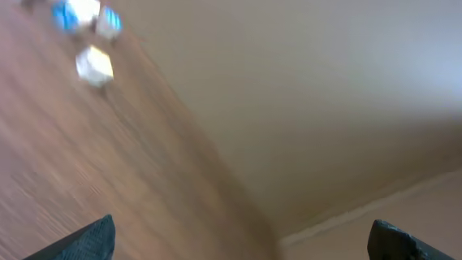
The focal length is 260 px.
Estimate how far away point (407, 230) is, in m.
0.644
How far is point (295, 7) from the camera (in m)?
0.527
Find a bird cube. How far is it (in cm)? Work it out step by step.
Position in the image: (93, 62)
Opposite edges: (81, 77), (108, 57)
Size in pixels = √((108 - 81)² + (77 - 57)²) = 34 px
Real size ≈ 4.6 cm
Depth = focal length × real size / size in pixels = 260 × 4.6 / 34 = 35.2 cm
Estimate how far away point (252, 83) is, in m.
0.595
